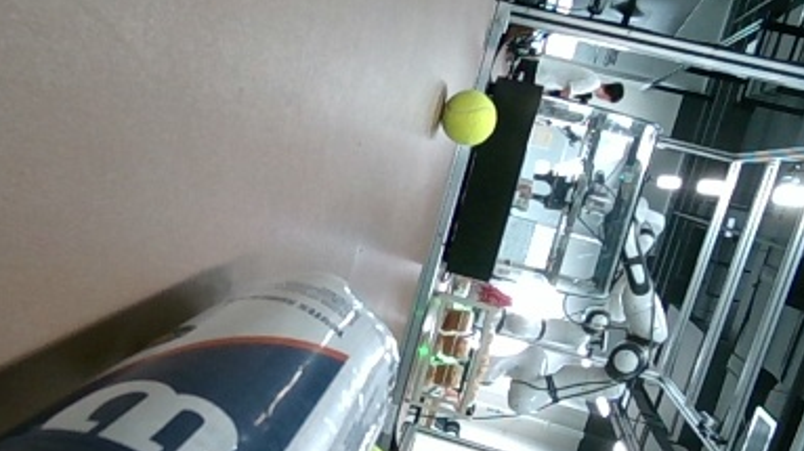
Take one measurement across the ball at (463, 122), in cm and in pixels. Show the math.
Real size ≈ 6.6 cm
Edge pixels: (450, 137), (488, 98)
Apparent size = √((488 − 450)² + (137 − 98)²) = 54 px
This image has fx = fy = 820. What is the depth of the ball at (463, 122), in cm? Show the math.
Depth = focal length × real size / apparent size = 820 × 6.6 / 54 = 100.2 cm
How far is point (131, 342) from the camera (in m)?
0.241
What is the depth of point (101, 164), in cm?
19.4
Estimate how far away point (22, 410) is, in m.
0.188
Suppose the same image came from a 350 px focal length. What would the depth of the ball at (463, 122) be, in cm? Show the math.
Depth = focal length × real size / apparent size = 350 × 6.6 / 54 = 42.8 cm
